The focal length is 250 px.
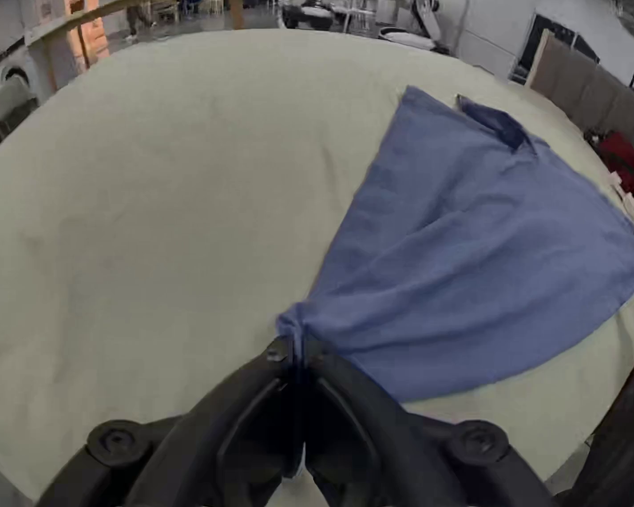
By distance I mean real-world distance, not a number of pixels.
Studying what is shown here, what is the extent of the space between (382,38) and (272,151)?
2608mm

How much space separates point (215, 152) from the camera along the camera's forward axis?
20.8 cm

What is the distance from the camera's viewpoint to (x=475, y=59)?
2.024 metres

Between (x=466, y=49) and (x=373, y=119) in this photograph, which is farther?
(x=466, y=49)

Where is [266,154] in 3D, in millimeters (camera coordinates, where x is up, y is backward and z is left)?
(89, -212, 45)

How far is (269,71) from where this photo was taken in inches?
13.67

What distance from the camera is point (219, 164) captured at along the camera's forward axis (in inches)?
7.84

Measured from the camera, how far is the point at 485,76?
26.09 inches

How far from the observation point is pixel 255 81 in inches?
12.40

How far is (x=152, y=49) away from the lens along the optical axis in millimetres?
499

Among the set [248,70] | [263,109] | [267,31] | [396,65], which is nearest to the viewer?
[263,109]

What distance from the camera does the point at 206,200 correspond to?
176 mm

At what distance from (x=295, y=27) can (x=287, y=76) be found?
3.436m

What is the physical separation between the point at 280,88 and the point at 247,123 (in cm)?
11.5

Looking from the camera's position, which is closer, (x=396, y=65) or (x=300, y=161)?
(x=300, y=161)

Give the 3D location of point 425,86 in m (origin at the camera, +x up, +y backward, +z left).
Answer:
(0.316, -0.393, -0.219)

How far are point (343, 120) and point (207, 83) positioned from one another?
237 mm

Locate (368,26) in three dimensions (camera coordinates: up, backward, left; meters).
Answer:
(2.799, -2.263, -0.728)

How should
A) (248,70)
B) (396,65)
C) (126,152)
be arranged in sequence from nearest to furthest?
(126,152), (248,70), (396,65)

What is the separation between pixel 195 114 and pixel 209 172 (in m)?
0.126

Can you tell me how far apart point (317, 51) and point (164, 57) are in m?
0.396

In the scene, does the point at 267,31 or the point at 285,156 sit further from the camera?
the point at 267,31

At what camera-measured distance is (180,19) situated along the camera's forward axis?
3315 mm
